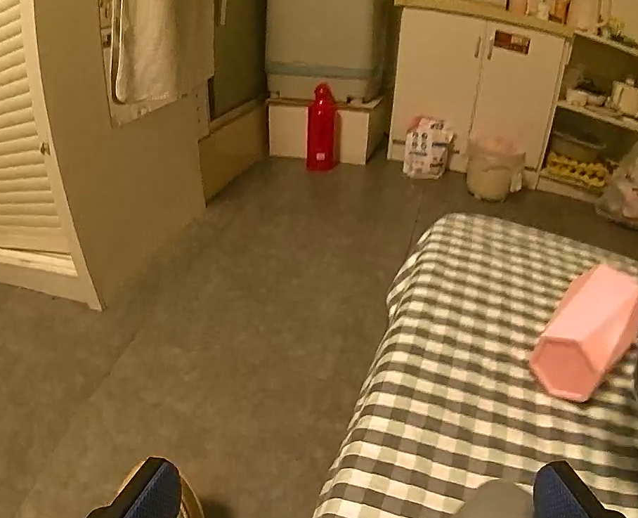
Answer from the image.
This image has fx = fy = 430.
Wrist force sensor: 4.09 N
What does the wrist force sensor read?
The wrist force sensor reads 4.09 N.
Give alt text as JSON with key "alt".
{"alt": "A room with a grey floor, white cupboards and a table covered in a checkered cloth, seen from a robot gripper."}
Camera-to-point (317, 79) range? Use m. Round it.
About 1.8 m.
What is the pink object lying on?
The checkered tablecloth
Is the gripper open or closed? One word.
Open
